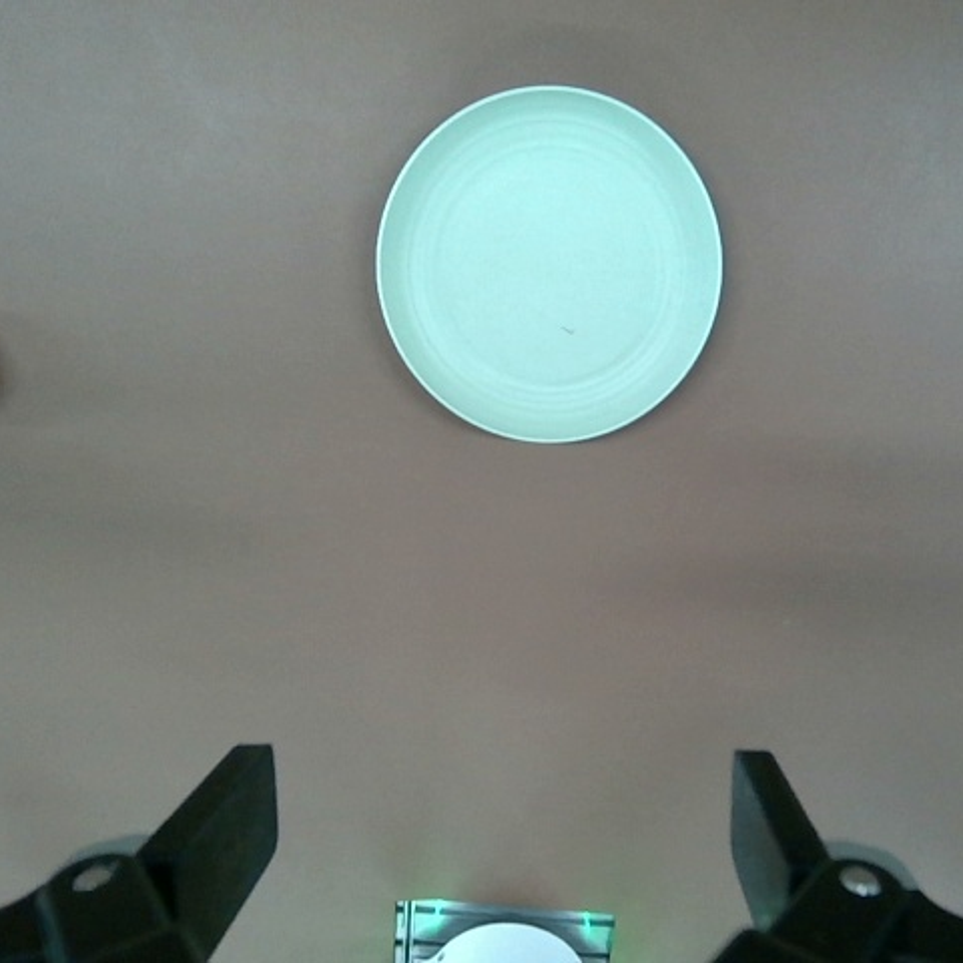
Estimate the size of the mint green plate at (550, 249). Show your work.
Actual size ≈ 22.7 cm
Edge pixels: (549, 87), (549, 442)
Size in the image = 442 - 87 = 355 px
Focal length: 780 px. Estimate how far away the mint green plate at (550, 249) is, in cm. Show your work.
Depth = focal length * actual size / size in the image = 780 * 22.7 / 355 = 49.9 cm
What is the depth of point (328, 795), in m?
0.645
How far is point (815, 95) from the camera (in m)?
0.499
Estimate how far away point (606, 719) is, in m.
0.623
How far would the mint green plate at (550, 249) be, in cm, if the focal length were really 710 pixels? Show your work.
Depth = focal length * actual size / size in the image = 710 * 22.7 / 355 = 45.4 cm
